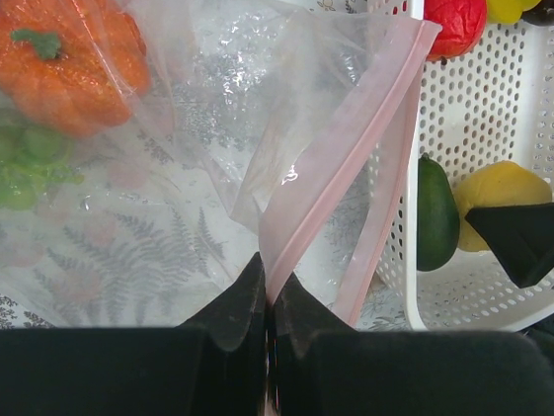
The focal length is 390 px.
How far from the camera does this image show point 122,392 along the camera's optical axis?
0.03 meters

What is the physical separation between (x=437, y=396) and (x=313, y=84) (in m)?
0.30

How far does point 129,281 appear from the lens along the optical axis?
29.3 centimetres

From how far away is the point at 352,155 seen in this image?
12.1 centimetres

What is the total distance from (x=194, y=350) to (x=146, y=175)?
26.4cm

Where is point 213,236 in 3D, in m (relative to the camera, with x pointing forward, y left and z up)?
(0.310, 0.050, -0.023)

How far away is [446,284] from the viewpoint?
39.7 cm

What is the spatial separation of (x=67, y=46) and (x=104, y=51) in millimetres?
20

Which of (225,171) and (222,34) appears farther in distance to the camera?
(225,171)

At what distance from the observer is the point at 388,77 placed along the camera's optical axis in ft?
0.46

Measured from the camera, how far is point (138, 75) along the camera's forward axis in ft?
0.83

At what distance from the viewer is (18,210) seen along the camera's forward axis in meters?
0.25

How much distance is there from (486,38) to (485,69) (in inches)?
1.07

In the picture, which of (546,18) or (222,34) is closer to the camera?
(222,34)

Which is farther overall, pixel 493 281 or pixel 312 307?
pixel 493 281

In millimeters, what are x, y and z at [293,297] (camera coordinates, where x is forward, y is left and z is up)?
(97, -4, -23)

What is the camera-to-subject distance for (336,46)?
0.30 m

